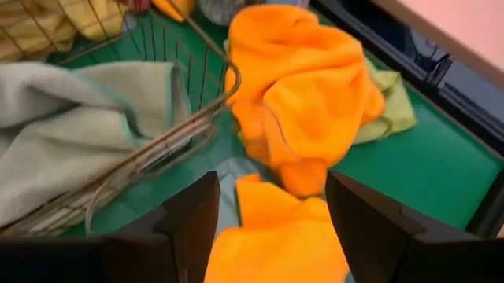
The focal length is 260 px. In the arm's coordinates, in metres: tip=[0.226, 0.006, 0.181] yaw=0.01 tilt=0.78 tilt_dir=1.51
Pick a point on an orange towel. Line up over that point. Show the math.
Orange towel: at (277, 244)
Where the gripper would land: (251, 223)
Gap right in the picture ≈ 0.018 m
Gap up in the picture ≈ -0.019 m
Picture right, in the arm's axes = (cos(yaw), sin(yaw)) = (cos(0.01), sin(0.01)) = (1.000, 0.010)
Picture up, in the arm's axes = (-sin(yaw), cos(yaw)) = (-0.010, 1.000)
Move = gap right * picture right + gap up * picture up = 0.018 * (1.000, 0.010) + (-0.019) * (-0.010, 1.000) = (0.018, -0.019) m
Goal = tip + move = (0.226, 0.006) + (0.018, -0.019) = (0.244, -0.013) m
Distance to move = sqrt(0.018^2 + (-0.019)^2) = 0.026 m
Lined up before the move (within 0.02 m)? 0.026 >= 0.02, so no
